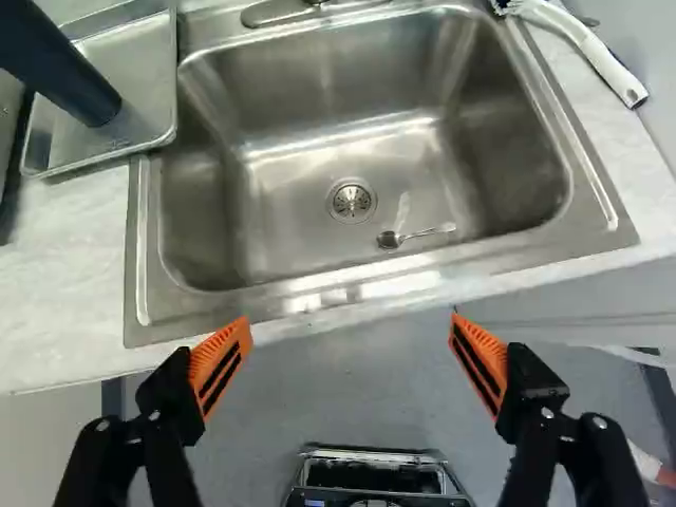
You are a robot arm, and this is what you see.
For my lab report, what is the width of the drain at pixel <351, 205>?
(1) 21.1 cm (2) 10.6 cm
(2) 10.6 cm
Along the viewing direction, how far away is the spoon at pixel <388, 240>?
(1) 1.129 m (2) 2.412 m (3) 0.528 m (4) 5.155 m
(3) 0.528 m
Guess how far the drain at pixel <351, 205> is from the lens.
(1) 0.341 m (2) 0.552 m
(2) 0.552 m
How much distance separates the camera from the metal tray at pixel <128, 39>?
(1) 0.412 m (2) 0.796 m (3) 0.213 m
(1) 0.412 m
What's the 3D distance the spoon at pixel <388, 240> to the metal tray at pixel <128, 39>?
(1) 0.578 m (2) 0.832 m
(1) 0.578 m
